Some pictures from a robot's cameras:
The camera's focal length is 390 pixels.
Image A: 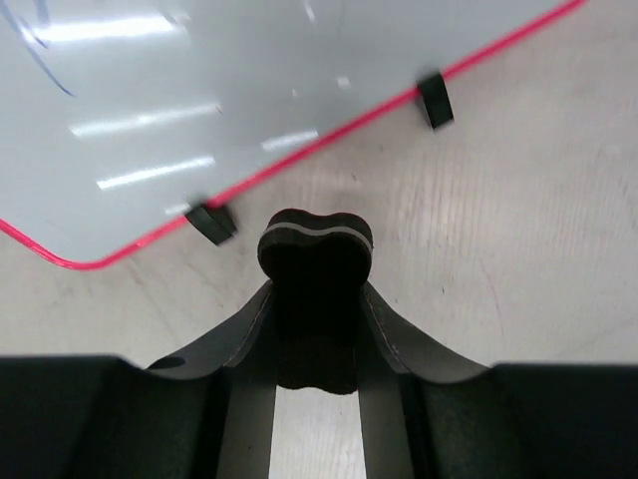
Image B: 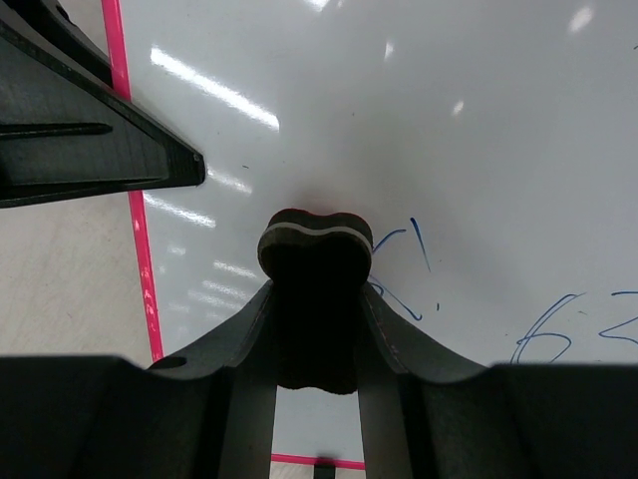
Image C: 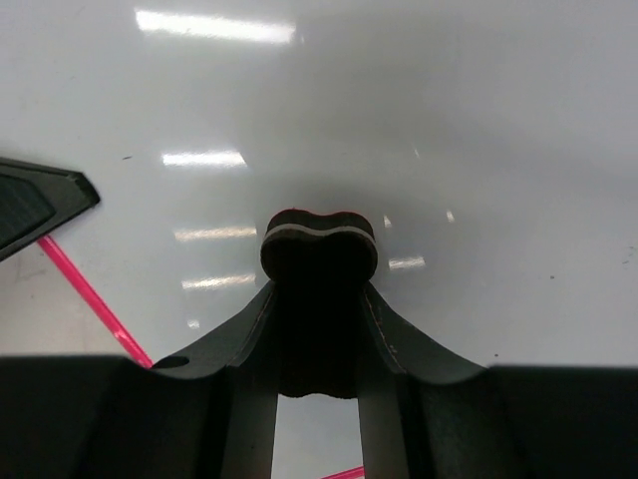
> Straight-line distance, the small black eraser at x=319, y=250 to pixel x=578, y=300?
~109 millimeters
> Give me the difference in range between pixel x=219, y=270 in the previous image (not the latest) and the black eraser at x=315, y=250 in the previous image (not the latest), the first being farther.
~55 millimeters
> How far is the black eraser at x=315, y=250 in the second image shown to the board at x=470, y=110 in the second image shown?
~84 millimeters
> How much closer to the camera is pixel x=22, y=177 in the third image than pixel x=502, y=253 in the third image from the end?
117 millimeters
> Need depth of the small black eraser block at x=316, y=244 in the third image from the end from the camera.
~132 millimeters
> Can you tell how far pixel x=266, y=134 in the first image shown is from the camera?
~227 millimeters
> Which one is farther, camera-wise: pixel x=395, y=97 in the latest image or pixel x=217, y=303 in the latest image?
Pixel x=217, y=303 in the latest image
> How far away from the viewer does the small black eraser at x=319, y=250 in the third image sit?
~131 millimeters
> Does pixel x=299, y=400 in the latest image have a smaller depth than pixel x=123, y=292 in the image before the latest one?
Yes
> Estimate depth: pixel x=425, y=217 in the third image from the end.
~246 millimeters
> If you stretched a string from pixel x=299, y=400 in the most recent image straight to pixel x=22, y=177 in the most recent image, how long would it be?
~134 millimeters
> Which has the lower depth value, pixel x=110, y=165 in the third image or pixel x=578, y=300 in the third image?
Pixel x=110, y=165 in the third image
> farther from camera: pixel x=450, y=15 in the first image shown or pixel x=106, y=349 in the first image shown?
Pixel x=106, y=349 in the first image shown
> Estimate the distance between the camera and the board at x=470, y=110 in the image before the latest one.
~152 millimeters
